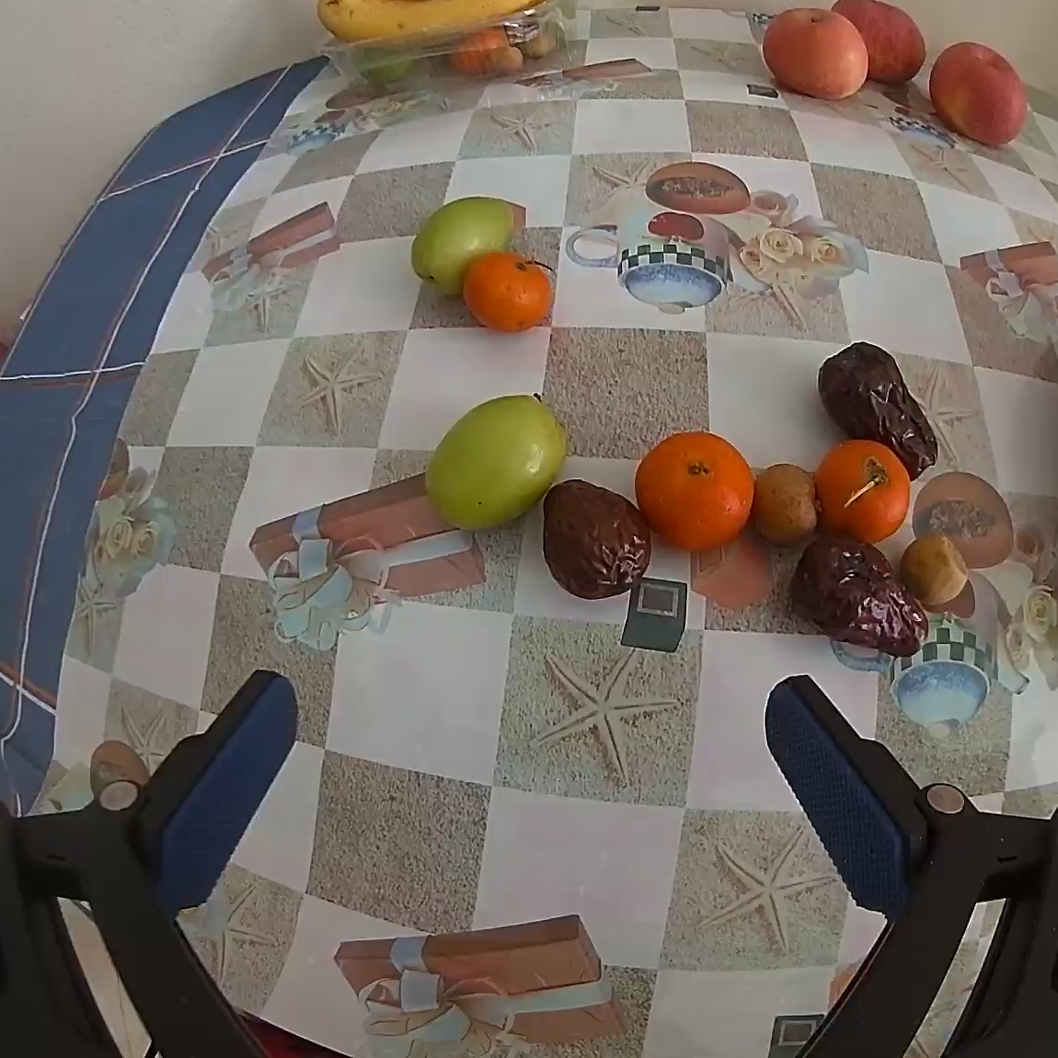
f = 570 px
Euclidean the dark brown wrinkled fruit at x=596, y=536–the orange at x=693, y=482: 3.4 centimetres
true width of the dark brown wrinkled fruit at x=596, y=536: 3.3 centimetres
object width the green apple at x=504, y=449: 4.8 centimetres
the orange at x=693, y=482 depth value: 16.6 centimetres
